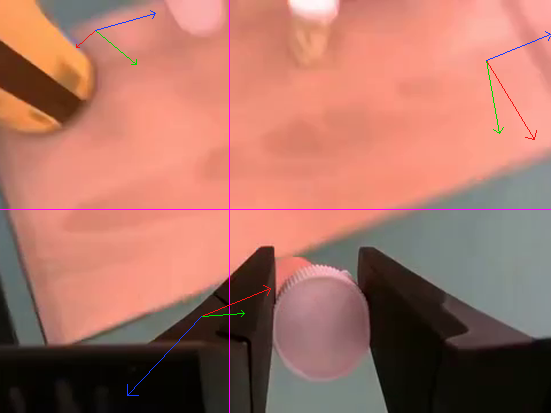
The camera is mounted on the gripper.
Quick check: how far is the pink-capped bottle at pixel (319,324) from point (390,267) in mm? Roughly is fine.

Estimated: 22mm.

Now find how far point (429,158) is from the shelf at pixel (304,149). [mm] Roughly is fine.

About 79mm.

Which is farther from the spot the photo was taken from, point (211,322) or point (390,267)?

Point (390,267) is the farther one.

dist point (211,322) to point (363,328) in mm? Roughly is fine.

~45mm

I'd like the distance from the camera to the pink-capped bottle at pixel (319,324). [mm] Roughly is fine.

Depth: 92mm.

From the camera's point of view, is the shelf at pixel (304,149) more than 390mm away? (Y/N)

N

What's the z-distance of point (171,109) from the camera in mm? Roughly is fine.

Close to 244mm.

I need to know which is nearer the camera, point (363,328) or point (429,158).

Point (363,328) sits closer.

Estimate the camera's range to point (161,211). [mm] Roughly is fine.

Point (161,211) sits about 235mm away.

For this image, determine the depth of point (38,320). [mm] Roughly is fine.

230mm, roughly.

